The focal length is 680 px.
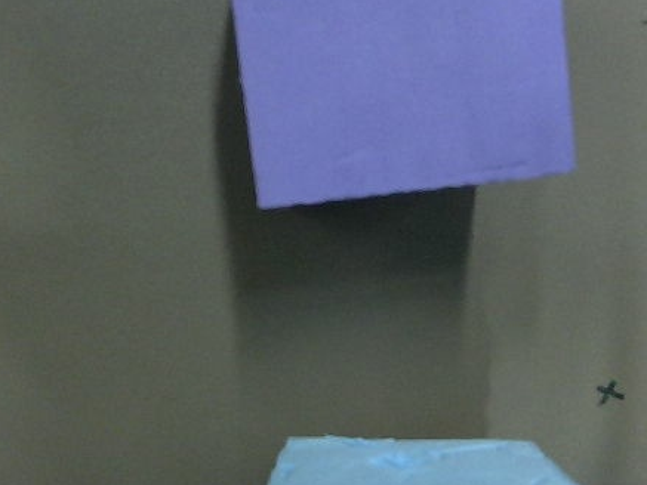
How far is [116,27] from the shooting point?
0.567 ft

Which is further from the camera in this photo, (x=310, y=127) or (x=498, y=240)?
(x=498, y=240)

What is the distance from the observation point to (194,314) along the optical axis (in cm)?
18.3

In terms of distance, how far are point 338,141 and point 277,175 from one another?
0.49 inches

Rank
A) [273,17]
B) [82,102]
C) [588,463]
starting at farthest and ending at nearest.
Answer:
1. [588,463]
2. [82,102]
3. [273,17]

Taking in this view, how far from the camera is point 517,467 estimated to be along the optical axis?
123 millimetres

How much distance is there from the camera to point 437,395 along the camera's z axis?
0.628 ft

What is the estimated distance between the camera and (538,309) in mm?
191

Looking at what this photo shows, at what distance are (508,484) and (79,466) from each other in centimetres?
12.0

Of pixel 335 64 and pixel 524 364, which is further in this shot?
pixel 524 364

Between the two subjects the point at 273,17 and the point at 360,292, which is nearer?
the point at 273,17

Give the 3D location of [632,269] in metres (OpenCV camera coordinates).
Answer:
(0.088, 0.008, 0.192)

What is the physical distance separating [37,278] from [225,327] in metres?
0.050

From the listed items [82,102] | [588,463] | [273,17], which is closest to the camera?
[273,17]

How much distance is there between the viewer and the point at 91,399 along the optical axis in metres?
0.184

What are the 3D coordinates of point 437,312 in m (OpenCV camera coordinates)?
(0.031, 0.019, 0.189)

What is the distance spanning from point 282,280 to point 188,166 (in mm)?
39

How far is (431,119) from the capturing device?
12.3 centimetres

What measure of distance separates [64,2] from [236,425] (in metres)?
0.119

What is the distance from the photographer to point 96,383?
184mm

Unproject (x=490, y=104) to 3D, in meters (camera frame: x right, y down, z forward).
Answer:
(0.031, -0.025, 0.123)

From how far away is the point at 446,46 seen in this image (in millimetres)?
122

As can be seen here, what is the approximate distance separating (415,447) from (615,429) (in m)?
0.089
